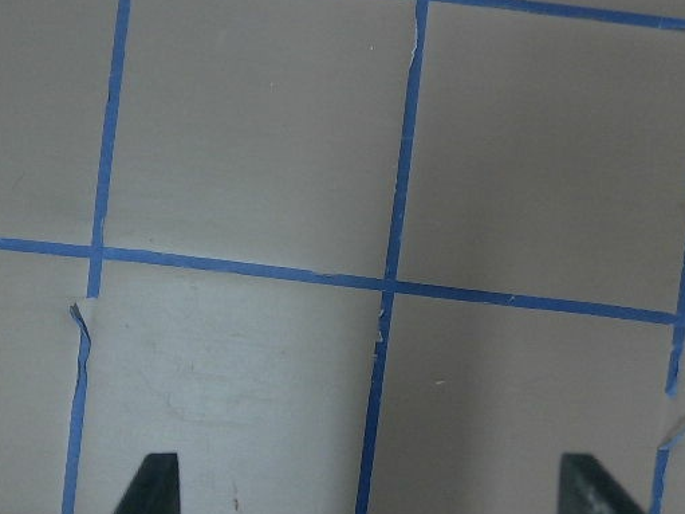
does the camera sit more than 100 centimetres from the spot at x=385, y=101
no
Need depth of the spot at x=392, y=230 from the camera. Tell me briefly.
About 50.7 centimetres from the camera.
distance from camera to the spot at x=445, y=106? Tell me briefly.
The spot at x=445, y=106 sits about 50.4 centimetres away.
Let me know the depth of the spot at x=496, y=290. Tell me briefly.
It's about 51.3 centimetres away.
